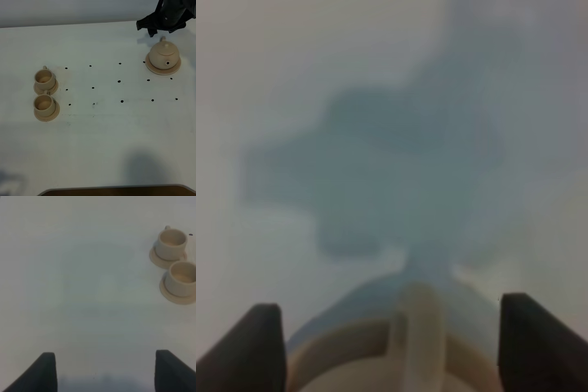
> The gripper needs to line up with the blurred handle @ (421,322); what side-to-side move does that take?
0.020 meters to the right
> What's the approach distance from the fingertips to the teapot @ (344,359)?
0.060 meters
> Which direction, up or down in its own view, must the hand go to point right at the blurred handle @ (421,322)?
Down
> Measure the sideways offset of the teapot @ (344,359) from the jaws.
0.011 meters to the left
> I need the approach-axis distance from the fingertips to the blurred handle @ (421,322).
0.067 meters
